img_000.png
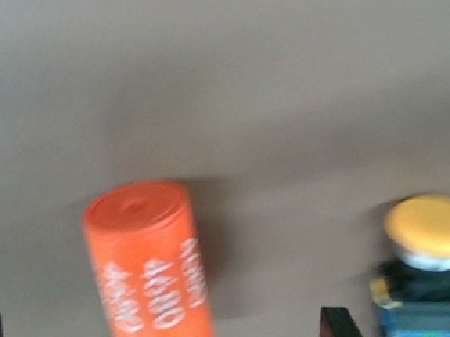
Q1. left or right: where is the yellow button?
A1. right

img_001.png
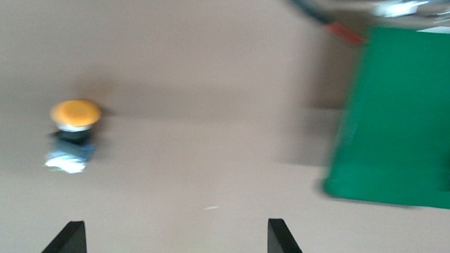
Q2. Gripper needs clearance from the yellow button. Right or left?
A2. right

